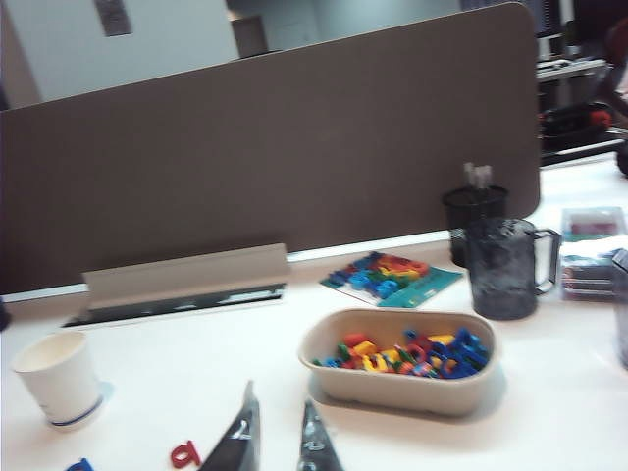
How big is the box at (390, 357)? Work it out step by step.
Physical size: about 18.4 cm
Opposite edges: (300, 348), (497, 368)
Size in the image = sqrt((497 - 300)^2 + (368 - 348)^2) = 198 px
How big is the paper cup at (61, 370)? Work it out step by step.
Physical size: about 10.3 cm
Opposite edges: (40, 339), (92, 416)
Size in the image = sqrt((92 - 40)^2 + (416 - 339)^2) = 93 px
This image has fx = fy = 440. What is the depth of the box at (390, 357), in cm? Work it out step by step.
Depth = focal length * physical size / size in the image = 440 * 18.4 / 198 = 40.9 cm
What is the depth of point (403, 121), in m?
0.68
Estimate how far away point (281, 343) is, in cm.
55.4
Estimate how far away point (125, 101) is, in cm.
70.4
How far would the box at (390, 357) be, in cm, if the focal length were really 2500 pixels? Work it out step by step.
Depth = focal length * physical size / size in the image = 2500 * 18.4 / 198 = 232.3 cm
